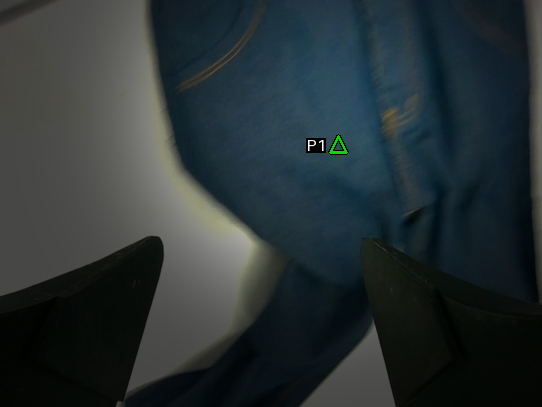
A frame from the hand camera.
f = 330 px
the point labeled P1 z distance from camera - 30.3 centimeters.
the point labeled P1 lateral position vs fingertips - 6.5 centimeters right.
